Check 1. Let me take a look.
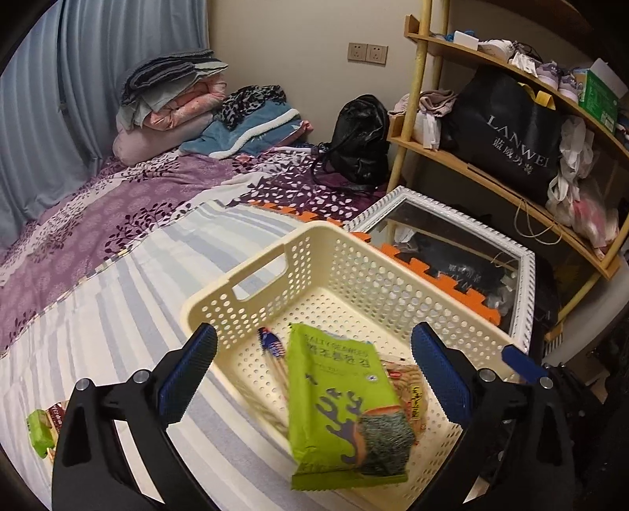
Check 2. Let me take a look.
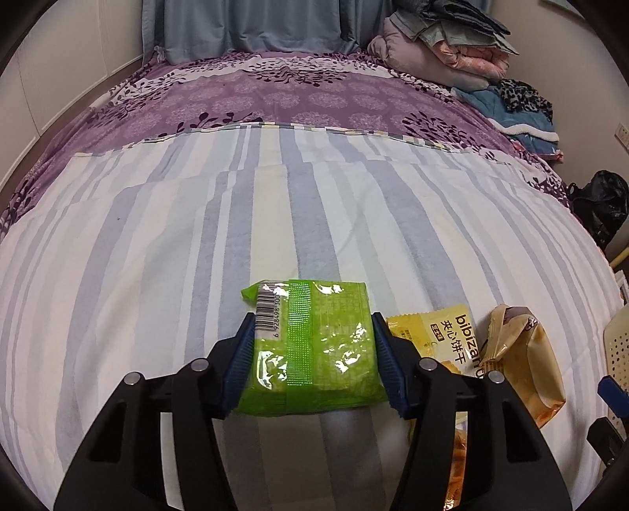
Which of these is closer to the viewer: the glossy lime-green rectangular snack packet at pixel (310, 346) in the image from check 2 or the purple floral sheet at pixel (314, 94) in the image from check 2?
The glossy lime-green rectangular snack packet sits closer.
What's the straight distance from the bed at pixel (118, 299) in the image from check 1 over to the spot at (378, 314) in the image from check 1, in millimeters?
Somewhere around 424 millimeters.
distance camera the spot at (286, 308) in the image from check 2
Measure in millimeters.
Close to 112 millimeters.
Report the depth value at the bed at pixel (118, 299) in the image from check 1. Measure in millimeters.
The depth is 322 millimeters.
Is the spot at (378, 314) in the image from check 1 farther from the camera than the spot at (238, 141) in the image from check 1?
No.
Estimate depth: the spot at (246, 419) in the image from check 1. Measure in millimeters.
Close to 208 millimeters.
